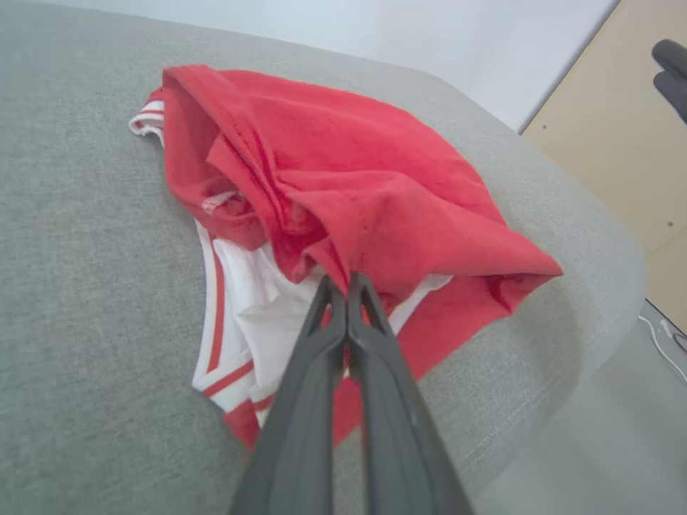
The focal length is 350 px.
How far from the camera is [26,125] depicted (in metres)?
0.160

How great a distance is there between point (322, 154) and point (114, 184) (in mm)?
105

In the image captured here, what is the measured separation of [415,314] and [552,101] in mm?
1315

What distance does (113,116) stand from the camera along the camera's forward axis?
19.1 cm

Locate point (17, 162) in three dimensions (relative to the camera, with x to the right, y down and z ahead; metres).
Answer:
(-0.145, -0.043, 0.145)

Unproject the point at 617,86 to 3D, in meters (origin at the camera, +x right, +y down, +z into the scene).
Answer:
(0.812, -0.510, 1.045)

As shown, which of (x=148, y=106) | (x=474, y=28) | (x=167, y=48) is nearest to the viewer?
(x=148, y=106)

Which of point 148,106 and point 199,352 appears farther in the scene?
point 148,106

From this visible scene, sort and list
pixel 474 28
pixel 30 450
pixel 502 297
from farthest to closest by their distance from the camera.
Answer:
pixel 474 28
pixel 502 297
pixel 30 450

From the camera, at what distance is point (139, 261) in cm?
14.4

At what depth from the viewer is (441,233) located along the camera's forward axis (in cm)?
16.2

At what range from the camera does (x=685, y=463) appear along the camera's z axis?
37.98 inches

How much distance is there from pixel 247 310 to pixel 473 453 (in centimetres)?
12.9

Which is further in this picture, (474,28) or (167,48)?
(474,28)

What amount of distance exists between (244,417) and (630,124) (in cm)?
135.8

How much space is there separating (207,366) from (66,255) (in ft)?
0.233

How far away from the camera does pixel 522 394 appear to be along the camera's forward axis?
0.199 meters

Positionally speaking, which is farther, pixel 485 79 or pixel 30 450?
pixel 485 79

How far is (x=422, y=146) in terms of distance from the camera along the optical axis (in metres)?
0.235

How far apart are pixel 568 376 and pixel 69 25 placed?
43.3cm

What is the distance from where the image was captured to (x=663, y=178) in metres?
1.031

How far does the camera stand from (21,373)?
10.3cm

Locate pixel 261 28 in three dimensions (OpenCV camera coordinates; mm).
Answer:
(-137, -381, 579)
